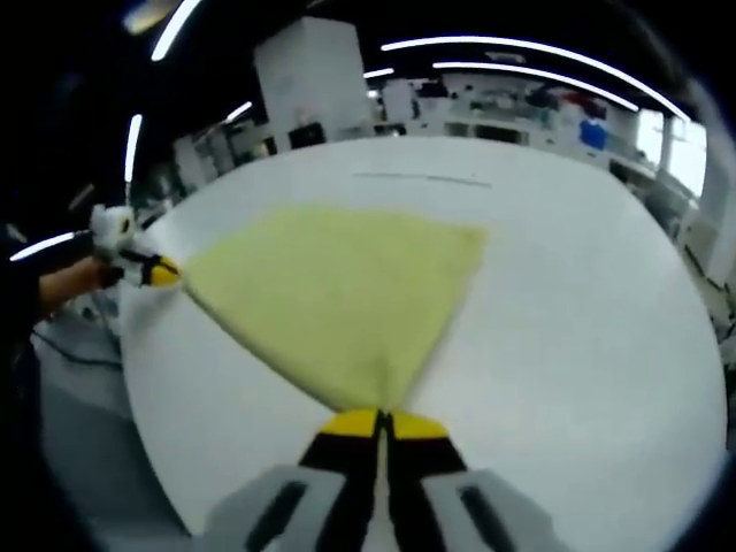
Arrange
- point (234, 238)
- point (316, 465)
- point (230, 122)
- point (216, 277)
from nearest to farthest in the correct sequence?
1. point (316, 465)
2. point (216, 277)
3. point (234, 238)
4. point (230, 122)

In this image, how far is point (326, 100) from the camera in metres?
2.09

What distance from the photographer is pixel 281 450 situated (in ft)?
0.40

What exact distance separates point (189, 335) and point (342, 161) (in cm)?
58.4

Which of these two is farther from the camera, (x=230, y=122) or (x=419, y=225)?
(x=230, y=122)

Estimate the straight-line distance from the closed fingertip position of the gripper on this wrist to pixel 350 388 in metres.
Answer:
0.03

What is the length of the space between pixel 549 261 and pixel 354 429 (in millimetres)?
224

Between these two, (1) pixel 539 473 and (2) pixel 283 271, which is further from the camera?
(2) pixel 283 271

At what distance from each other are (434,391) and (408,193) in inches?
11.79

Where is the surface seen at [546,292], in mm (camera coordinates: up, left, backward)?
(3, -142, -169)

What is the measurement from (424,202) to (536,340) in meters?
0.24

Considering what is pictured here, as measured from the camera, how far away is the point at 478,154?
0.48 metres

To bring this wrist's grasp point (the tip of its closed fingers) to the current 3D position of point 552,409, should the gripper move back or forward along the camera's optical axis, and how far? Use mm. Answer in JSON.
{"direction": "back", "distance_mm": 21}

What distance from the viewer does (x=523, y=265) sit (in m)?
0.20

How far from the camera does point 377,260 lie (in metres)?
0.21

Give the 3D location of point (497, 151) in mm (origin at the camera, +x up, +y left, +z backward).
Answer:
(385, -318, -503)

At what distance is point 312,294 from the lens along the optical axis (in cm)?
19.7

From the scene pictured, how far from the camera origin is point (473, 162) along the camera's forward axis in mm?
431

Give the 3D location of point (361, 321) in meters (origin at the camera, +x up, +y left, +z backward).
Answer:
(-0.018, 0.011, -0.167)

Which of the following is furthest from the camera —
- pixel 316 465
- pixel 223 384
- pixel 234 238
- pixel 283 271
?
pixel 234 238

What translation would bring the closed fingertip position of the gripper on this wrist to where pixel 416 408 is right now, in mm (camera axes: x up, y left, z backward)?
(-10, -11, -1)

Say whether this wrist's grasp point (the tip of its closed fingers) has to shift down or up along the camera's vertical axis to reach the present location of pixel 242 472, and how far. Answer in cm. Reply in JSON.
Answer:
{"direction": "down", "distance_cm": 6.0}

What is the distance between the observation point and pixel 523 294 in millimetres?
172

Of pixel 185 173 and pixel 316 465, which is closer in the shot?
pixel 316 465

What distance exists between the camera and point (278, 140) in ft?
8.07

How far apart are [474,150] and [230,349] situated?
667 mm

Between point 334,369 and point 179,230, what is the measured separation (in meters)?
0.79
